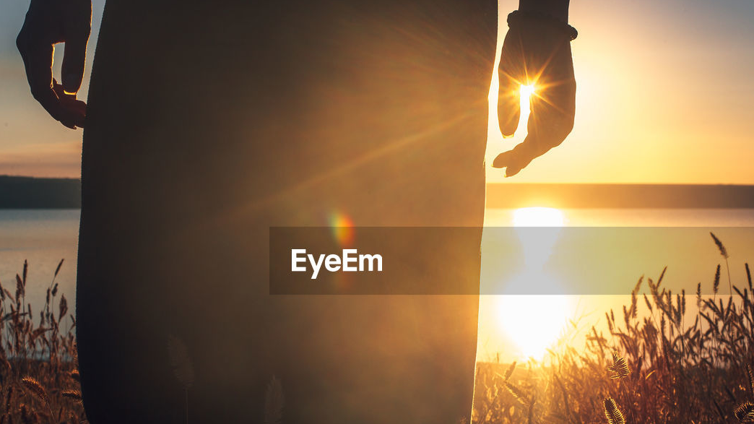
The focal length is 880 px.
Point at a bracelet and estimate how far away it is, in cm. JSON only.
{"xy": [543, 19], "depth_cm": 87.5}
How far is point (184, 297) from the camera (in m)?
0.717
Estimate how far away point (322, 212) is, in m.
0.734
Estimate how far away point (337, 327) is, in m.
0.739
